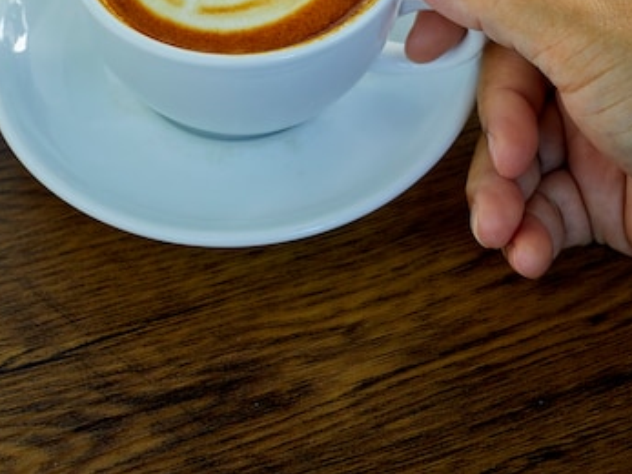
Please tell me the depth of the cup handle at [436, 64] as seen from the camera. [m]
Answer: ~0.588 m
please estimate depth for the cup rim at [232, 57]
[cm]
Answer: ~54.5 cm
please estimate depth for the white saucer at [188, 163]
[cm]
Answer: ~57.8 cm
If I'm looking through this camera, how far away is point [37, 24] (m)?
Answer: ~0.608 m
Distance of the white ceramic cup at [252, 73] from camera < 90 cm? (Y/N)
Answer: Y
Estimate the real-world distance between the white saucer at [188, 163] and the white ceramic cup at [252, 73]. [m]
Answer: ~0.046 m
